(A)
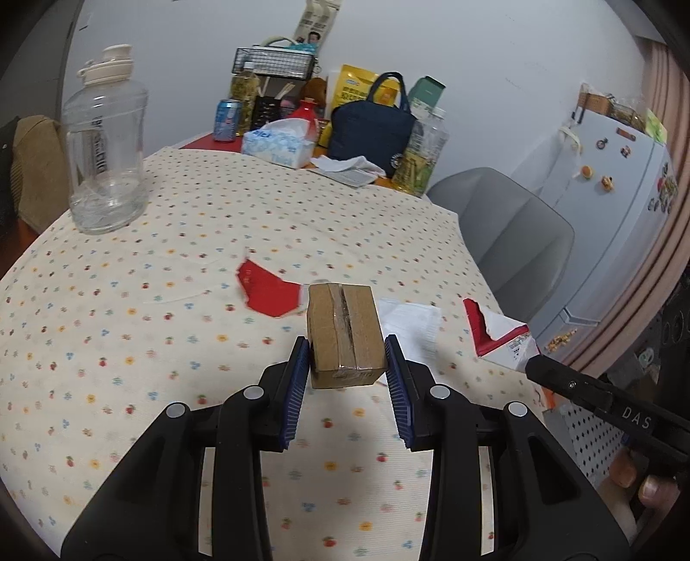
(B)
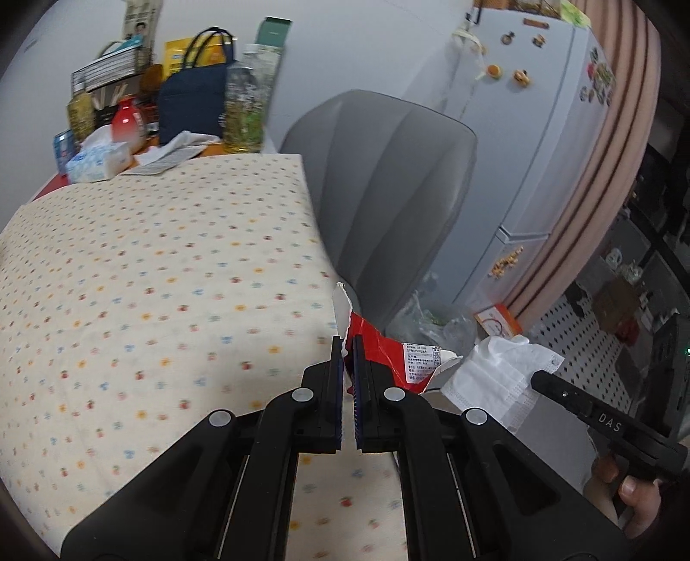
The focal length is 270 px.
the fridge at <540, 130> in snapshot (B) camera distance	57.4 cm
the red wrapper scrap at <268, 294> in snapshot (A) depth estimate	23.1 cm
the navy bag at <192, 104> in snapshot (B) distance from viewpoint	40.8 cm
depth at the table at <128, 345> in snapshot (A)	15.1 cm
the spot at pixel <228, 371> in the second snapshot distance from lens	17.3 cm
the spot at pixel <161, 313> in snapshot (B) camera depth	19.0 cm
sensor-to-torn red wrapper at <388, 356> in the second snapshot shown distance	14.8 cm
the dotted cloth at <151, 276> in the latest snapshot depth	21.3 cm
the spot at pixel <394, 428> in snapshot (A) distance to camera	17.4 cm
